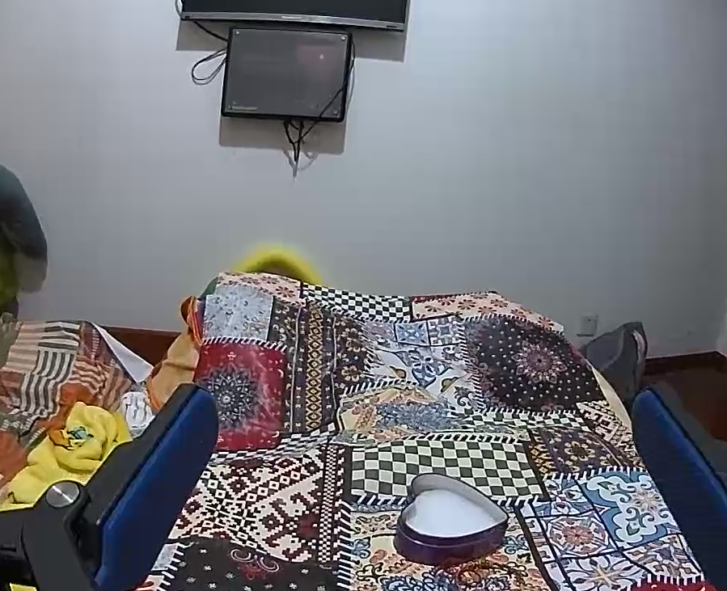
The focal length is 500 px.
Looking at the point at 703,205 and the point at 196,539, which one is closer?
the point at 196,539

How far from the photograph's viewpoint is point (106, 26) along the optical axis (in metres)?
1.348

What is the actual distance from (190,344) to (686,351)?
214.2 centimetres

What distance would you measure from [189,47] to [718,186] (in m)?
2.173

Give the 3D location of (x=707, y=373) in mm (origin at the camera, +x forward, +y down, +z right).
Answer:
(1914, 413, 1597)

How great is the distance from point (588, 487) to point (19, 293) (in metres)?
1.957

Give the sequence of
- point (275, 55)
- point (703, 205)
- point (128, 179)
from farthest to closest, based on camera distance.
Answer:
1. point (703, 205)
2. point (128, 179)
3. point (275, 55)

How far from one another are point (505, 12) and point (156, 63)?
1.198m

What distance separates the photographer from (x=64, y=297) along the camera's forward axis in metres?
1.629

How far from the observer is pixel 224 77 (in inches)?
54.83

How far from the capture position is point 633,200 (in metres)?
1.709

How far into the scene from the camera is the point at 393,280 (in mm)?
1729

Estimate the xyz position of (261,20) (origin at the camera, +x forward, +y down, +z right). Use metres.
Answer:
(1.358, -0.840, -0.341)

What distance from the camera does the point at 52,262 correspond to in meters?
1.582

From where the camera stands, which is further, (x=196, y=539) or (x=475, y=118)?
(x=475, y=118)

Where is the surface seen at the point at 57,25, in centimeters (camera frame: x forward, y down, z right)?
(131.8, -89.7, -112.1)

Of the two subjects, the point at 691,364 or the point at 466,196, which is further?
the point at 691,364

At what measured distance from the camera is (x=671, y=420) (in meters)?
0.086

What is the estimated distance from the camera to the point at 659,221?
1.747m

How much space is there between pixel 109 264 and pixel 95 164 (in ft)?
1.157

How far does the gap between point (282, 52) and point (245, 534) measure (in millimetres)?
1368

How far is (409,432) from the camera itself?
604mm

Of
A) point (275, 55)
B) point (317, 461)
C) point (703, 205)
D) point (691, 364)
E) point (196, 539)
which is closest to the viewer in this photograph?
point (196, 539)
